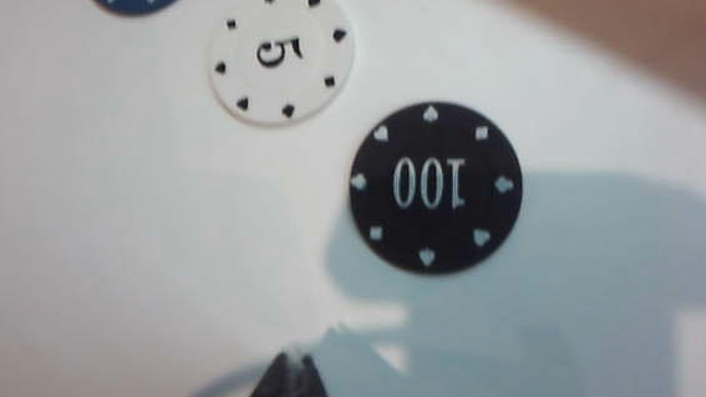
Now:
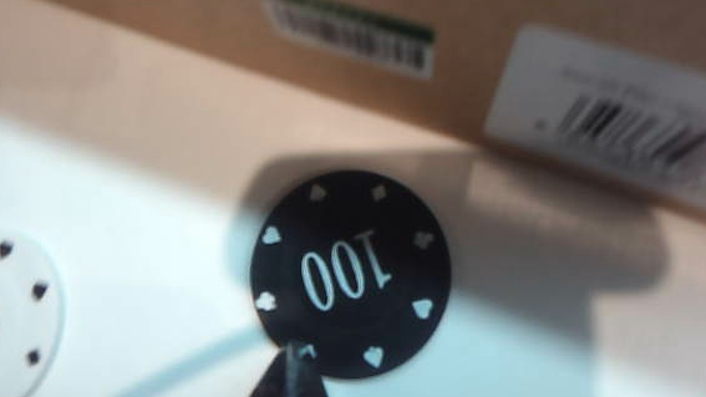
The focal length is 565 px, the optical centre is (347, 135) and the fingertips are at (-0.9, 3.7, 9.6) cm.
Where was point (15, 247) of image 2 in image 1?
[321, 0]
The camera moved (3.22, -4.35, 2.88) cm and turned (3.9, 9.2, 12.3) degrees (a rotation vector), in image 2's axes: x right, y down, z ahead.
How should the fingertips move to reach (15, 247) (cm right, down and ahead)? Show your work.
Match in image 1: (321, 0)
Lens distortion: small
Without the rotation = (321, 0) rotated by (-3.9, -9.2, -12.3) degrees = (206, 56)
Shift in x = 206 - 15 = 191 px
Pixels from centre = 206 - 347 = -141 px
Depth = (focal length · move right - pixels from centre · move ahead) / shift = (565 · 3.22 - (-141) · 2.88) / 191 = (1819.3 - (-406.08)) / 191 = 2225.38 / 191 = 11.7 cm
Right of the camera = (x - centre x) · depth / focal length = (15 - 347) · 11.7 / 565 = -6.9 cm
Down from the camera = (y - centre y) · depth / focal length = (247 - 135) · 11.7 / 565 = 2.3 cm
From the fingertips = (right, down, depth) - fingertips = (-6.9, 2.3, 11.7) - (-0.9, 3.7, 9.6) = (-6.0, -1.4, 2.1) cm
Would the fingertips close on that exact spot? no
